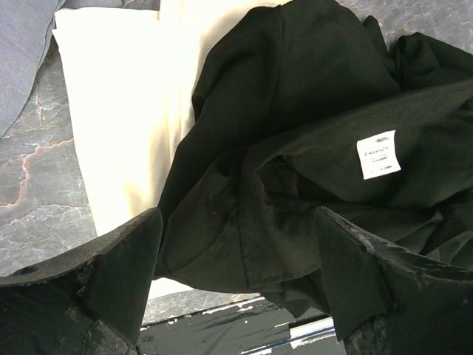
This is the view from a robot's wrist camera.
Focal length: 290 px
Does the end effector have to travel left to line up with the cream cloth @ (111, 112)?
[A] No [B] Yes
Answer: [B] Yes
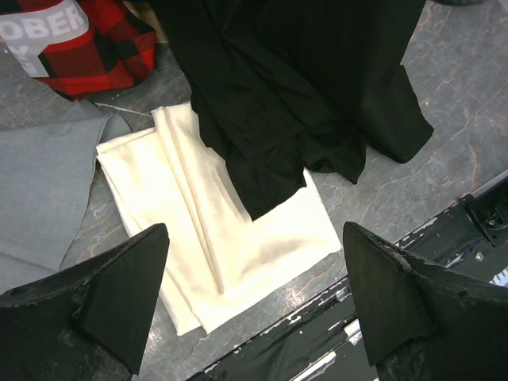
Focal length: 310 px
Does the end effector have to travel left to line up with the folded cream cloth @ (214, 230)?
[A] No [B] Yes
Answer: [B] Yes
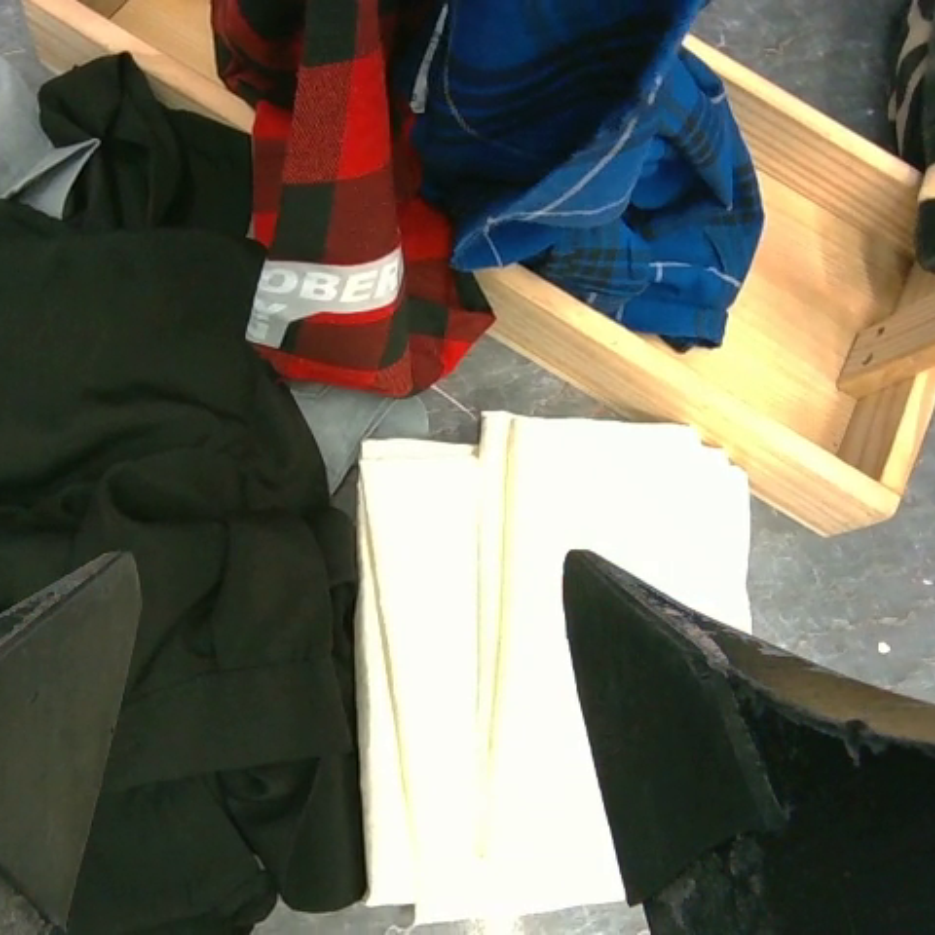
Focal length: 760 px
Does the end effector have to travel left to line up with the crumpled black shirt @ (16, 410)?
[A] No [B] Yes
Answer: [B] Yes
